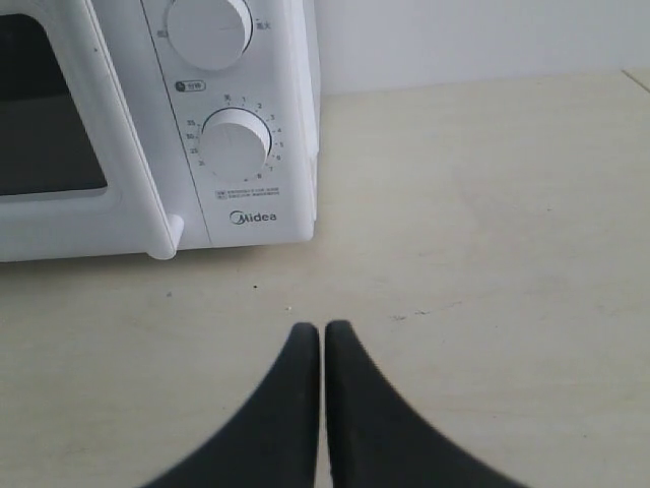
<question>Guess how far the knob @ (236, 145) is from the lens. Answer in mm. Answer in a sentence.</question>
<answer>The distance between the lens and the knob @ (236, 145) is 327 mm.</answer>
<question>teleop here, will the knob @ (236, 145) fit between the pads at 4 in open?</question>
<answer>yes</answer>
